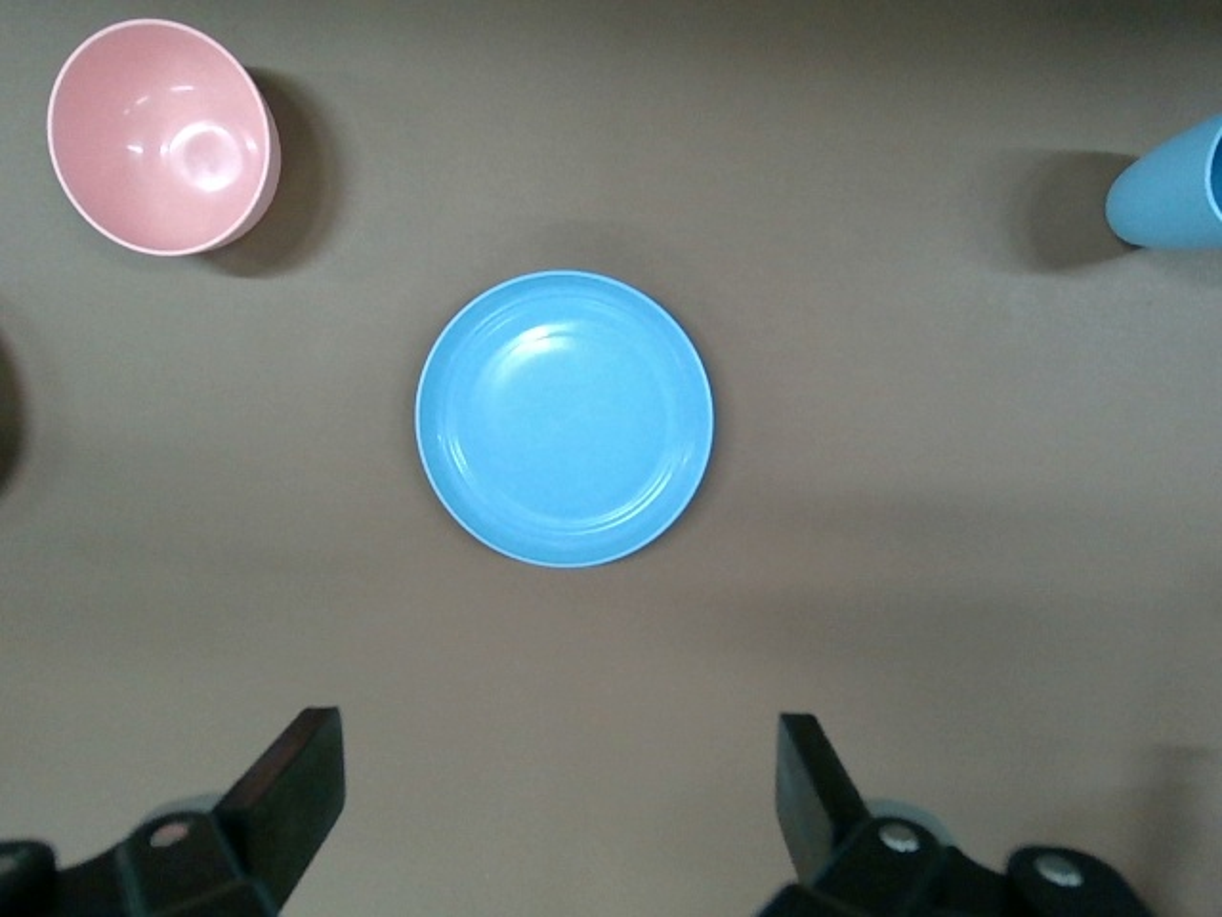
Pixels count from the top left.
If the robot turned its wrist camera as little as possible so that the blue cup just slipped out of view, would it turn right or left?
Left.
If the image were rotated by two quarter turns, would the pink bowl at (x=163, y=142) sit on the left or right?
Right.
